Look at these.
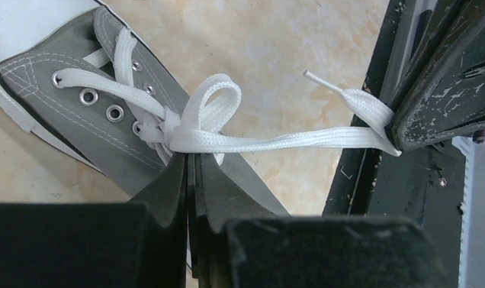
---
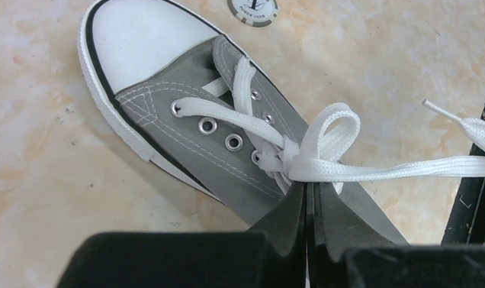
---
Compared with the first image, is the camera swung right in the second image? no
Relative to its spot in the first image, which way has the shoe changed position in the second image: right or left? right
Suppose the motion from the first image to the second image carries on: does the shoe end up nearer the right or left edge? right
